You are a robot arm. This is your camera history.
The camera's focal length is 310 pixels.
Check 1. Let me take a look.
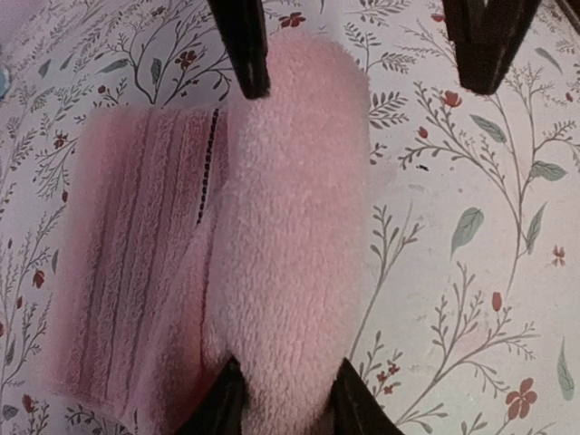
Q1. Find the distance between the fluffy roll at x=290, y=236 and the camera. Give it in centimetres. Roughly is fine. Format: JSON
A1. {"answer_cm": 9}

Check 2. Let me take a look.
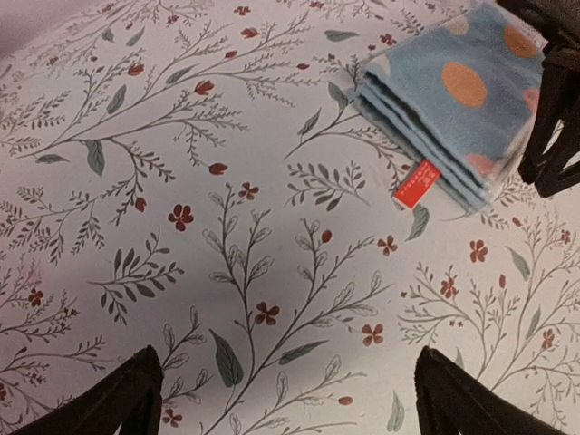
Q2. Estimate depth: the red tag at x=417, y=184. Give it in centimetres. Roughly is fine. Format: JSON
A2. {"answer_cm": 19}

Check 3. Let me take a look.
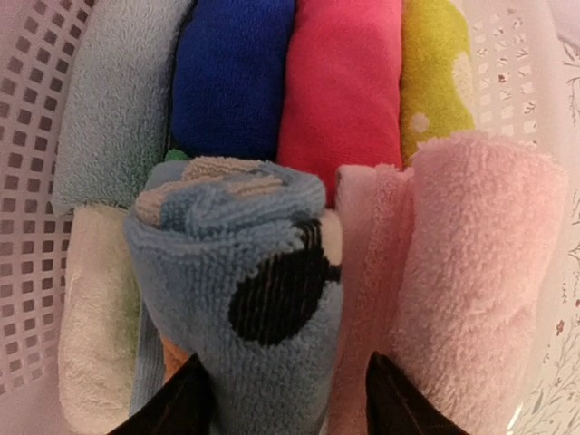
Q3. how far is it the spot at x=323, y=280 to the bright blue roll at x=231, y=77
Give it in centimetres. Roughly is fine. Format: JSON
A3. {"answer_cm": 9}

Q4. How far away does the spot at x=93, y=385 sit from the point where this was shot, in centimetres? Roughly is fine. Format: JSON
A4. {"answer_cm": 11}

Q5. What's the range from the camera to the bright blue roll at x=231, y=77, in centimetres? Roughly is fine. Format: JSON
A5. {"answer_cm": 12}

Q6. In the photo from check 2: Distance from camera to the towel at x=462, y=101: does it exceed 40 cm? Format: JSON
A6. {"answer": false}

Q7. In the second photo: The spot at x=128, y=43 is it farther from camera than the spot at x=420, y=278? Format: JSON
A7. {"answer": true}

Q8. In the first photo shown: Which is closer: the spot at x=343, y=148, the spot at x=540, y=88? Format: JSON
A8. {"answer": "spot at x=343, y=148"}

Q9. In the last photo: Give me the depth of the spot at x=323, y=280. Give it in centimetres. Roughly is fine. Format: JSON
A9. {"answer_cm": 7}

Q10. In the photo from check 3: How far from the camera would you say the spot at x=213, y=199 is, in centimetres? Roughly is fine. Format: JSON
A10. {"answer_cm": 7}

